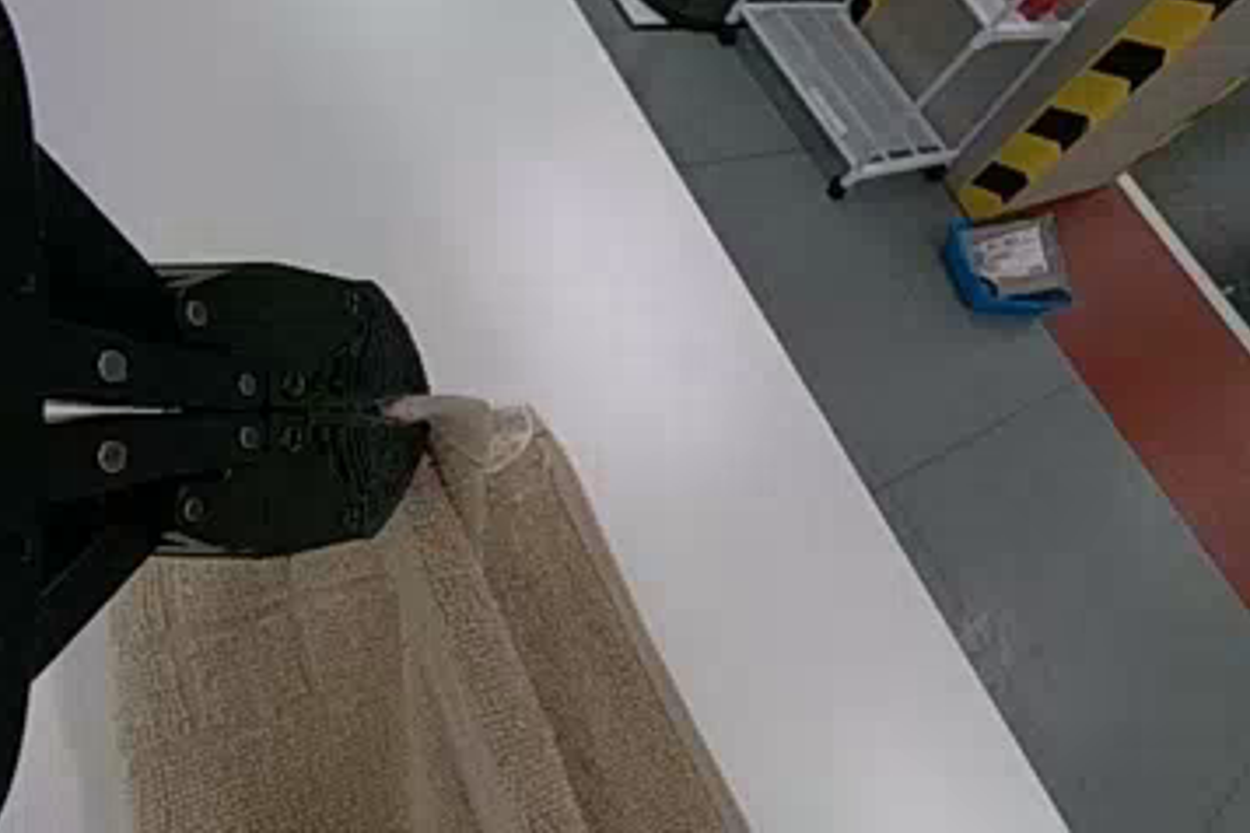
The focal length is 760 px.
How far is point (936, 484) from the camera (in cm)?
150.4
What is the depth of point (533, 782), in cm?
25.5
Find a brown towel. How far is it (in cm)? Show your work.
Position in the image: (397, 684)
Edges: (113, 617), (635, 617)
Apparent size = 635 - 113 = 522 px
Real size ~ 17.2 cm
Depth = focal length * real size / apparent size = 760 * 17.2 / 522 = 25.0 cm
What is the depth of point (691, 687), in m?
0.29
